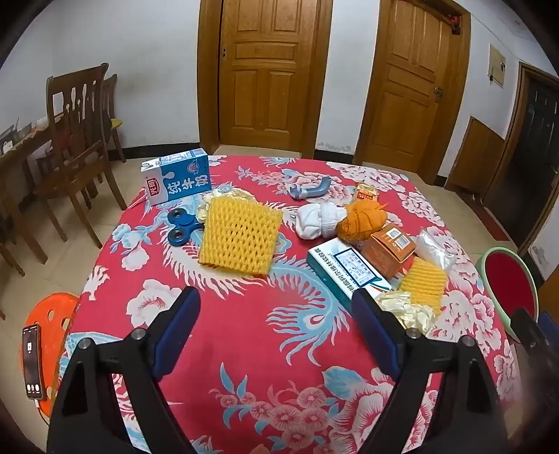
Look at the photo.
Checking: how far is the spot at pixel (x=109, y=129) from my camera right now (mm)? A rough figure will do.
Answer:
1212
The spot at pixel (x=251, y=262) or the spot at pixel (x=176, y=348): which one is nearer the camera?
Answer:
spot at pixel (x=176, y=348)
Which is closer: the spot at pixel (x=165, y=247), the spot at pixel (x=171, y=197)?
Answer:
spot at pixel (x=165, y=247)
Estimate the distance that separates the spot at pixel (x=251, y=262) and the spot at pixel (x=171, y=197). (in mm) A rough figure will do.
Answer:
189
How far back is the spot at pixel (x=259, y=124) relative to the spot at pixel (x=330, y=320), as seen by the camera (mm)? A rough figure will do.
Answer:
1601
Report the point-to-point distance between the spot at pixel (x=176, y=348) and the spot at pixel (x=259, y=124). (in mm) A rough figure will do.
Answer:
2002
